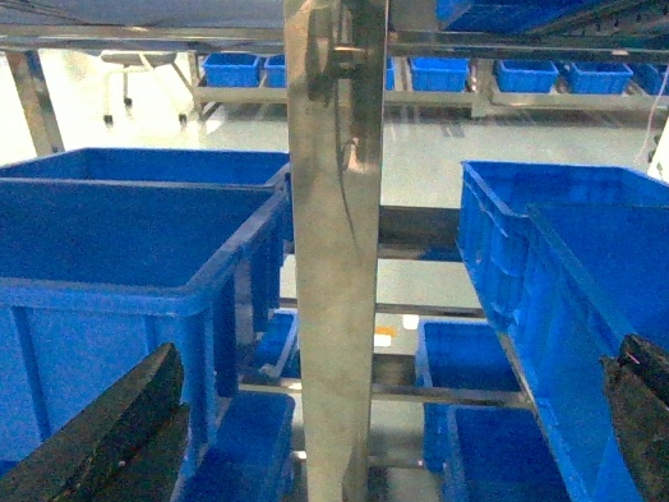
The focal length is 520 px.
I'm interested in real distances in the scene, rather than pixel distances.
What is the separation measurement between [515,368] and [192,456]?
37.0cm

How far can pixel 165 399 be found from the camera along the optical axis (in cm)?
9.2

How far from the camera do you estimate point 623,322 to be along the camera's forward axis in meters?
0.342

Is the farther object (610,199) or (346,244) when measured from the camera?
(610,199)

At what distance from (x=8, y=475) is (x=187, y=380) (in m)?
0.334

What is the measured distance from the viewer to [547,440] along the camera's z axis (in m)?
0.470

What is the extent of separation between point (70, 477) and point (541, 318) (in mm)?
517

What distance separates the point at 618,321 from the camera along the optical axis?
0.344 m

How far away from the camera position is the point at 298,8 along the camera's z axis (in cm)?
17.5

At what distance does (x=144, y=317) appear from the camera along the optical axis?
1.197 ft

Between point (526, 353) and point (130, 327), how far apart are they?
41.1cm

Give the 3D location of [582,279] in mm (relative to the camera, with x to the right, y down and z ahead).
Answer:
(196, 22, 399)

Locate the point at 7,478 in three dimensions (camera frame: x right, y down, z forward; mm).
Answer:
(-42, 30, 69)

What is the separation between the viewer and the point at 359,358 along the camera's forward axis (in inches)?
10.02

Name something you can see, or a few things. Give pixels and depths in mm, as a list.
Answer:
- central post [336, 248]: 224 mm

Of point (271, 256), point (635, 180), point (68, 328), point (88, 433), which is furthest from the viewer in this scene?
point (635, 180)

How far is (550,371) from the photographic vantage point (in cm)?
48.4

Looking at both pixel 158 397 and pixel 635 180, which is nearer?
pixel 158 397
